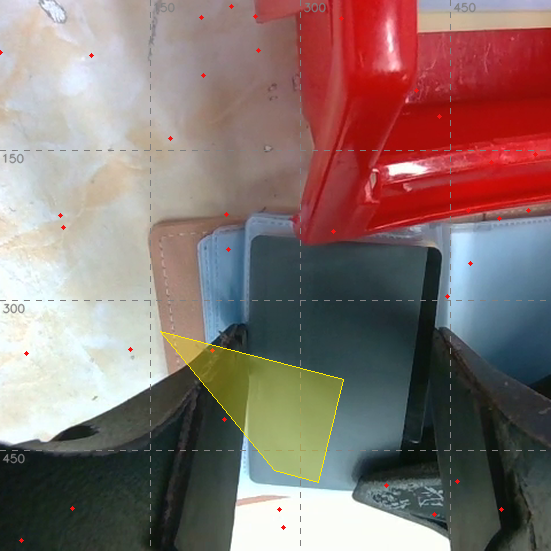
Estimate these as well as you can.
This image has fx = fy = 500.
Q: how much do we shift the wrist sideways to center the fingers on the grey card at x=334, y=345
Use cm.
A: 0.2 cm left
